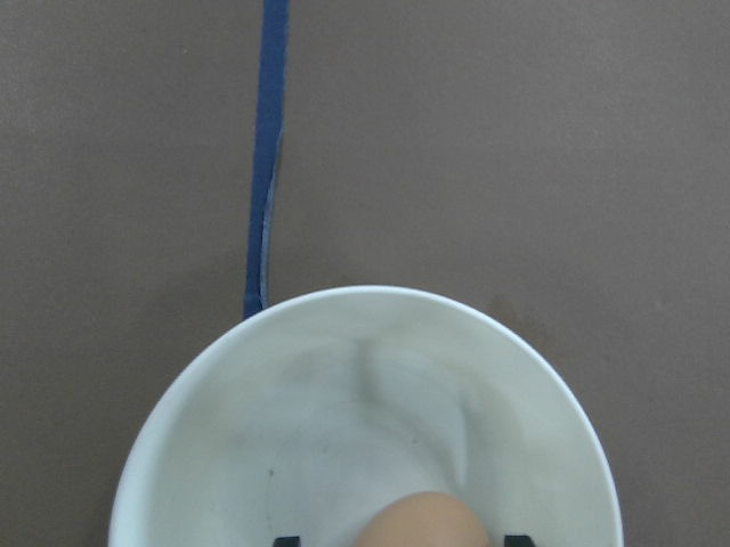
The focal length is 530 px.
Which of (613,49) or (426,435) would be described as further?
(613,49)

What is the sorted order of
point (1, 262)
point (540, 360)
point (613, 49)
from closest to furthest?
point (540, 360), point (1, 262), point (613, 49)

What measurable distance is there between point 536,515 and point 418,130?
13.5cm

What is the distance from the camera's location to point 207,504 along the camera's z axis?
6.20 inches

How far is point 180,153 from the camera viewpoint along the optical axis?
189 mm

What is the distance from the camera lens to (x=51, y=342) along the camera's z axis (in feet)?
0.573

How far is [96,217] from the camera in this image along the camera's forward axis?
183 mm

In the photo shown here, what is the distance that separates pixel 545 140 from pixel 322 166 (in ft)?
0.275

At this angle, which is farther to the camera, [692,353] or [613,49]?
[613,49]

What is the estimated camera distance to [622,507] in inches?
6.87

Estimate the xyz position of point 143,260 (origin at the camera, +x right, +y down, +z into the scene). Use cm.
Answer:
(-7.6, -0.6, 18.1)

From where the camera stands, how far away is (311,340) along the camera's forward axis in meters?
0.164

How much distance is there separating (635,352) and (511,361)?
5.7 centimetres

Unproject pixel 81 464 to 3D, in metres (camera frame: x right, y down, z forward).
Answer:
(-0.090, 0.060, 0.168)

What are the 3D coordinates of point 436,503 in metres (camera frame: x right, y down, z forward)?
(0.022, 0.070, 0.165)

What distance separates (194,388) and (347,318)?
48mm

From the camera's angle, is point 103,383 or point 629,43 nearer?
point 103,383

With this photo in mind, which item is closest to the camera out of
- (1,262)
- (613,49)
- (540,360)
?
(540,360)

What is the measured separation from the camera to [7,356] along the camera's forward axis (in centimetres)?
17.3

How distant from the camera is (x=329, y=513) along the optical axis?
0.546 feet

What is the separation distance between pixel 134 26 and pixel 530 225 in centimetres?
16.4

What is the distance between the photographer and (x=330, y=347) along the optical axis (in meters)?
0.167

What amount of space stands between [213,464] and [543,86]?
177mm
